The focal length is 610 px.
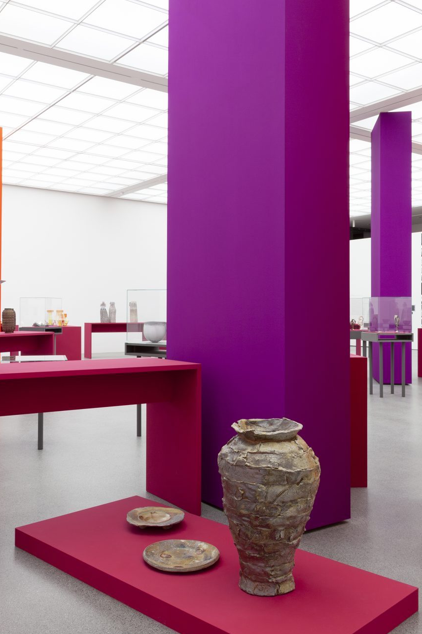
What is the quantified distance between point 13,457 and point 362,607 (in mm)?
2826

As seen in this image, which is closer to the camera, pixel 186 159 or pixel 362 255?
pixel 186 159

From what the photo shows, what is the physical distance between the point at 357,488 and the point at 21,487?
1.85m

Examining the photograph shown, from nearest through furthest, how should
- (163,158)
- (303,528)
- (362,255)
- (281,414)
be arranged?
(303,528) → (281,414) → (163,158) → (362,255)

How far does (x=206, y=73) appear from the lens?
3.00 m

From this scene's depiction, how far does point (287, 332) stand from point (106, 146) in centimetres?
797

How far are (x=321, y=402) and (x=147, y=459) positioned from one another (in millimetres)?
1021

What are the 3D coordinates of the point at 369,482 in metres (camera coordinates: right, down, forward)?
(0.91, 0.95, 3.57)

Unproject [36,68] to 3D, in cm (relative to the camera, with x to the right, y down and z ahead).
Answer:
(-198, -282, 687)

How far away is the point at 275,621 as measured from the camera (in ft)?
5.73

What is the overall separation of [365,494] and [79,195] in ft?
37.8

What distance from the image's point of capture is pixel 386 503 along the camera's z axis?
316 cm

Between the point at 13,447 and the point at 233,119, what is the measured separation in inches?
112

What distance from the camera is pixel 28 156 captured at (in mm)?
10362

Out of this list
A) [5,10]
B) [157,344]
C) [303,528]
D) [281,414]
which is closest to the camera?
[303,528]

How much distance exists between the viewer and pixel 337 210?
2.80 meters

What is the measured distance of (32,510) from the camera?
296cm

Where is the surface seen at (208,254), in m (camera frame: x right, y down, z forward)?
(-0.01, -0.31, 2.98)

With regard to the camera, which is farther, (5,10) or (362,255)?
(362,255)

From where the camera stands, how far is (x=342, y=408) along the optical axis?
2.87 metres

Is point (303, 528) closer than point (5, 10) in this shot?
Yes

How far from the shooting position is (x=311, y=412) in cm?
271

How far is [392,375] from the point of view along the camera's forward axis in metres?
7.71
